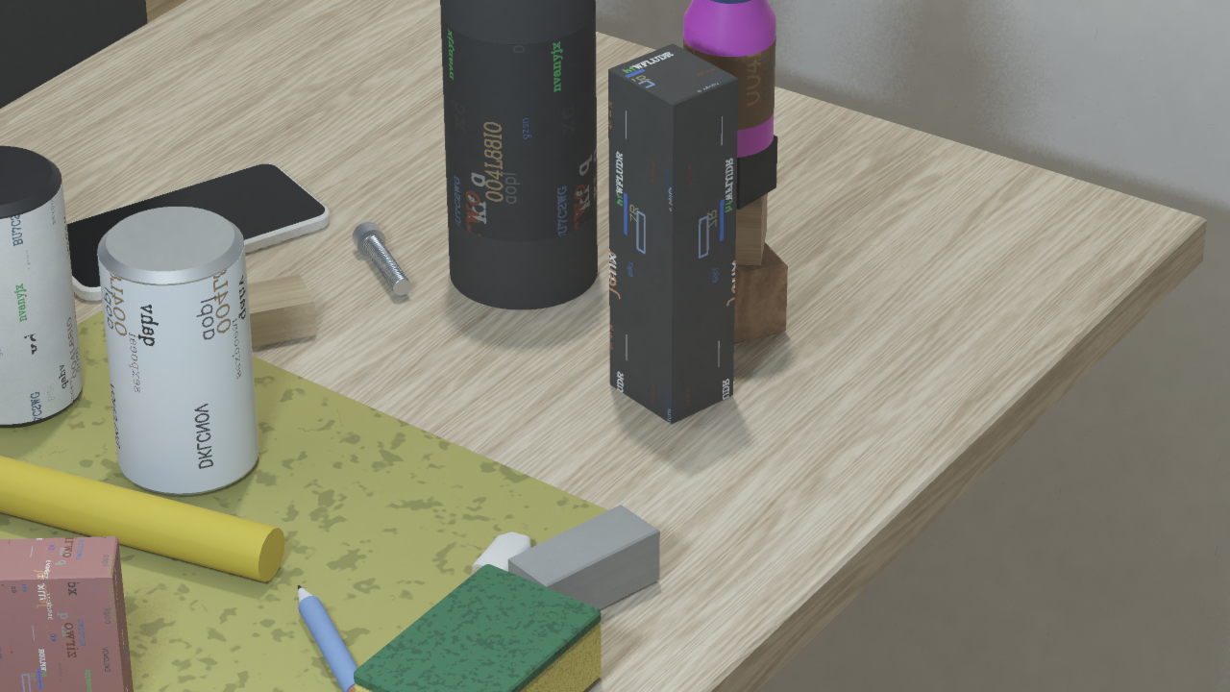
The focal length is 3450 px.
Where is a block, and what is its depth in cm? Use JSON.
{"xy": [595, 558], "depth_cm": 150.9}
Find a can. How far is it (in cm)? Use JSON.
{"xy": [179, 350], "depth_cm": 155.2}
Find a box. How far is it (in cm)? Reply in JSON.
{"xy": [672, 231], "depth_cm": 159.3}
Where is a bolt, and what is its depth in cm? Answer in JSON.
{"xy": [381, 257], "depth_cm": 176.1}
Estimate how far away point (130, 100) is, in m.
1.93
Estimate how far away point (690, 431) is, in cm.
164.6
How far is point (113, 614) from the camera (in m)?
1.41
